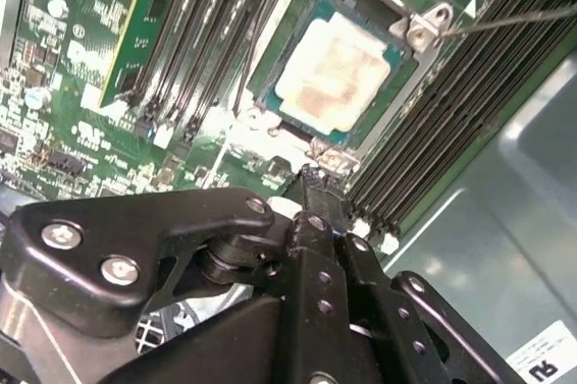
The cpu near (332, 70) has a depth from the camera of 184mm.
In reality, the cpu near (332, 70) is 43mm wide.
